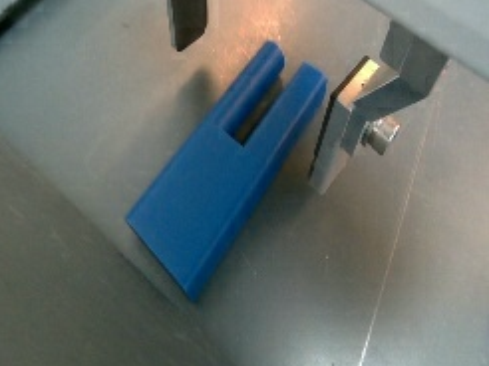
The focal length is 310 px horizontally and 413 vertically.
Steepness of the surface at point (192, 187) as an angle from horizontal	2°
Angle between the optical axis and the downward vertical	29°
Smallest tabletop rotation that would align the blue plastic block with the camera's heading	41°
